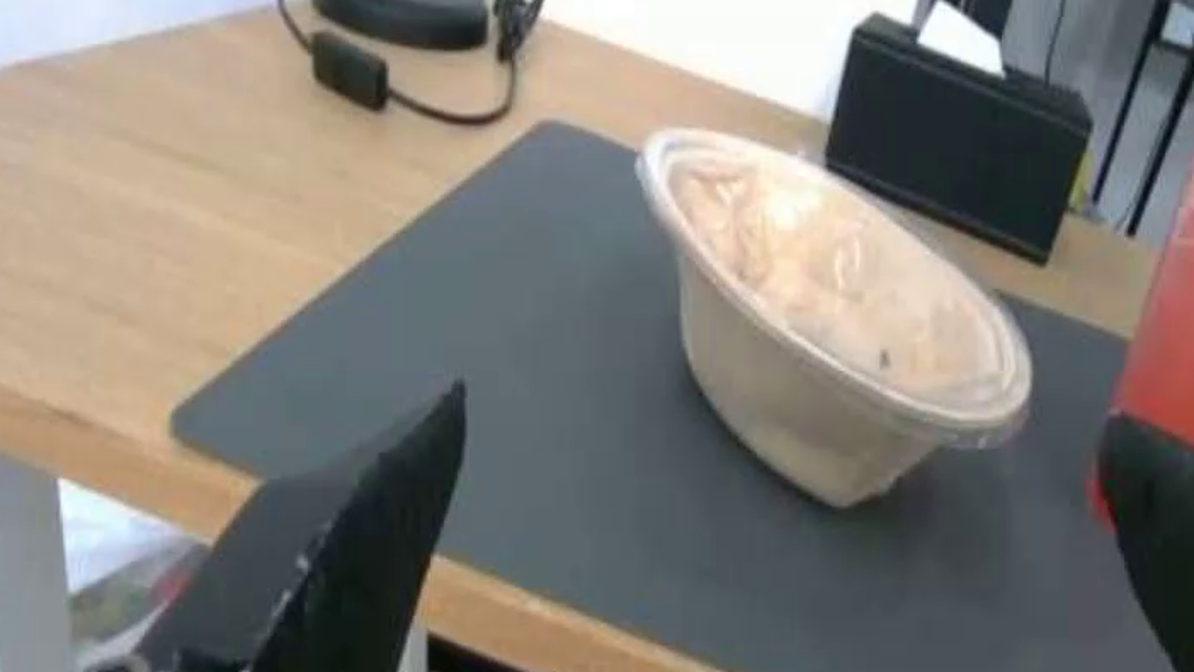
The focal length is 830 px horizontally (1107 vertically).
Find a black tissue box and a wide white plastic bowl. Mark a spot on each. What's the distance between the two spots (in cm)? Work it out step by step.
Black tissue box: pixel (973, 147), depth ≈ 66.3 cm
Wide white plastic bowl: pixel (832, 427), depth ≈ 31.1 cm
Difference in the image plane ≈ 23.9 cm
Depth difference = 66.3 - 31.1 = 35.2 cm
Straight-line distance = √(difference in the image plane² + depth difference²) = √(23.9² + 35.2²) = 42.5 cm
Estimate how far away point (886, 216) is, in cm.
41.8
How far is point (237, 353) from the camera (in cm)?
32.0
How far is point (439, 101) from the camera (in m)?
0.588
